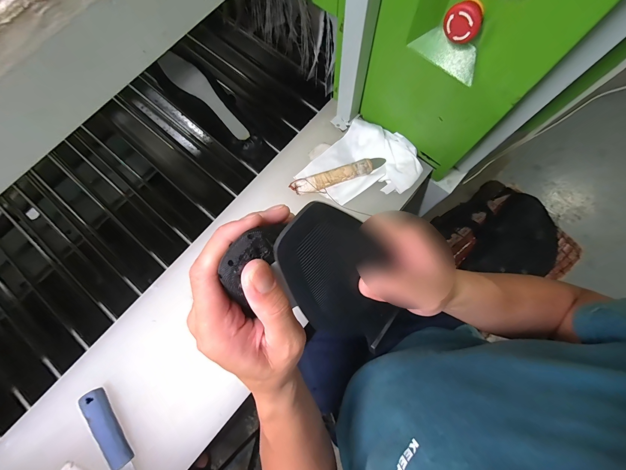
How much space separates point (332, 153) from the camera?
48.4cm

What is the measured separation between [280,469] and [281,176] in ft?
1.350

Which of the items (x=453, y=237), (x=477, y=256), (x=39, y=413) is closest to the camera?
(x=39, y=413)

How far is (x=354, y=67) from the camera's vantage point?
38.8 cm

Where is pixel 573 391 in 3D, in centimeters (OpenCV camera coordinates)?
(20.3, 12.2, 20.8)

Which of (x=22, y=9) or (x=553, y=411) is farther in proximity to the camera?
(x=553, y=411)

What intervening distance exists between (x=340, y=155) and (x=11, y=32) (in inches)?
15.62

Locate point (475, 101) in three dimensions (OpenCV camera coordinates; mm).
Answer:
(201, -166, 331)

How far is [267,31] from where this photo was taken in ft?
1.595

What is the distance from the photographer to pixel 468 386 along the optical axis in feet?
0.816

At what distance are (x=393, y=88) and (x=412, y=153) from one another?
11.0cm

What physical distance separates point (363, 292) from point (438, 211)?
4.016ft

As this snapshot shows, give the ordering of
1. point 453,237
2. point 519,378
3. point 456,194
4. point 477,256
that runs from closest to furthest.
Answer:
1. point 519,378
2. point 477,256
3. point 453,237
4. point 456,194

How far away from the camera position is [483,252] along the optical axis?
60.8 cm

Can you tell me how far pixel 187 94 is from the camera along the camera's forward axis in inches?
20.40

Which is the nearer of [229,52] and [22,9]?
[22,9]

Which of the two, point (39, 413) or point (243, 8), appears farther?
point (243, 8)

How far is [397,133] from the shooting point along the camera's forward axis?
1.548ft

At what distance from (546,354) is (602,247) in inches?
56.20

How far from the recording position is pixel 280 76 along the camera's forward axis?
0.585 metres

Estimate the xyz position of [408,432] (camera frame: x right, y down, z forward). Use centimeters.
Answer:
(8.8, 18.3, 24.9)

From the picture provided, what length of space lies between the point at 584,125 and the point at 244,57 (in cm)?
155.9

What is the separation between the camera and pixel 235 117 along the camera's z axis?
0.526 m
